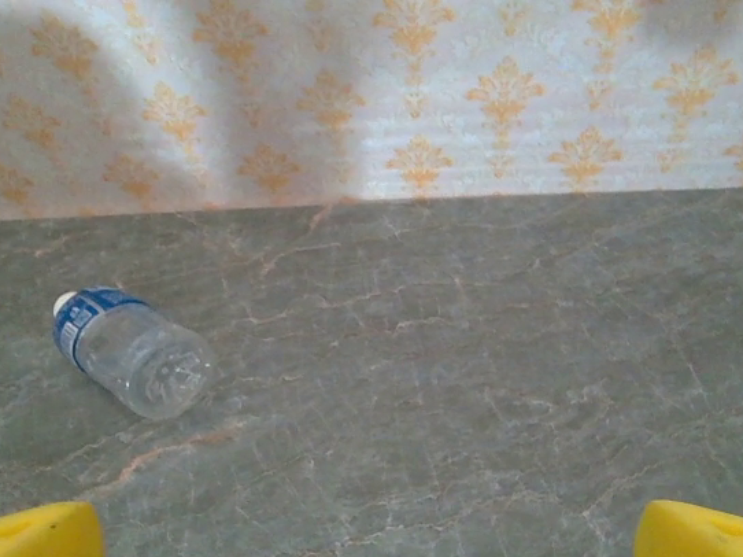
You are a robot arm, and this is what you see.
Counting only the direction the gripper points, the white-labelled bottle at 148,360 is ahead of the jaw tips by 22.2 centimetres.
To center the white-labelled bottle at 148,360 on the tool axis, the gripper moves 13.6 centimetres left and 9.4 centimetres down.
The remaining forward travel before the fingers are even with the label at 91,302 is 28.0 centimetres.
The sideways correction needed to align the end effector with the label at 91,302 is 19.7 centimetres left.
